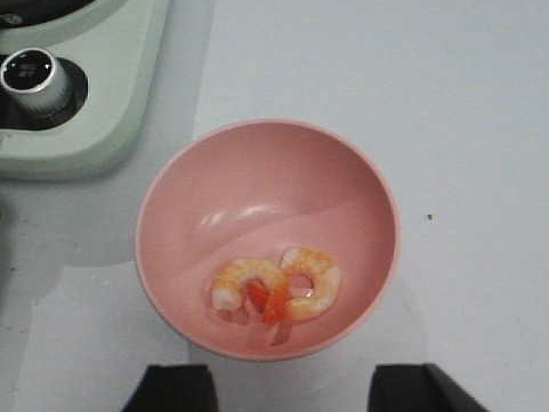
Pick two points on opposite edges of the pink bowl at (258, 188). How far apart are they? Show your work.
True size: about 13.3 cm
Edges: (136, 240), (398, 240)
Apparent size = 398 - 136 = 262 px
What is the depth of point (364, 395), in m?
0.313
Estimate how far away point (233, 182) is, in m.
0.331
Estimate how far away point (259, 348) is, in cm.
29.9
